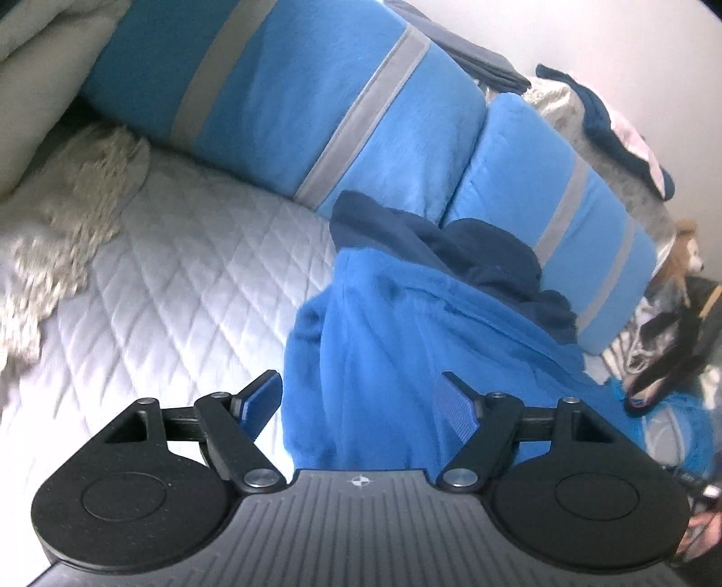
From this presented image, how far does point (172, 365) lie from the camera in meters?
0.215

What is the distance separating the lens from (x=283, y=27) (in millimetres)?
321

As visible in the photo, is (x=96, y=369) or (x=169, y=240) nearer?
(x=96, y=369)

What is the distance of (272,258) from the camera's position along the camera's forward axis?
358 mm

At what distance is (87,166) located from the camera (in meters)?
0.259

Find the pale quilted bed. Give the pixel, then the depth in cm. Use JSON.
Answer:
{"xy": [181, 280], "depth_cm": 27.0}

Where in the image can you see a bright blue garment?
[406,343]

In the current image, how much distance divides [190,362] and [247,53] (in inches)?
14.59

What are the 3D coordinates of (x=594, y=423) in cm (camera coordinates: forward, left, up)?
(7.0, -6.4, -3.6)

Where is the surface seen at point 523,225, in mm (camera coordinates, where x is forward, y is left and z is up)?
(515, -276, 113)

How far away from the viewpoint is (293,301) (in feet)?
1.073

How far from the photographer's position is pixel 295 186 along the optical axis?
449 mm

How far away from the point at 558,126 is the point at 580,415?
69.8 centimetres

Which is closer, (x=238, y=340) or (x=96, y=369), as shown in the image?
(x=96, y=369)

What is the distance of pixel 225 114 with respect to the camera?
366mm

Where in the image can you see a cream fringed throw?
(77, 217)

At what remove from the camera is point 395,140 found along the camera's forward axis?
16.75 inches

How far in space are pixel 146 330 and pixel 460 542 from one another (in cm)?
25.7

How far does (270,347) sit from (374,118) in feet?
1.062

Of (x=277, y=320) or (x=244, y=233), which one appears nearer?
(x=277, y=320)
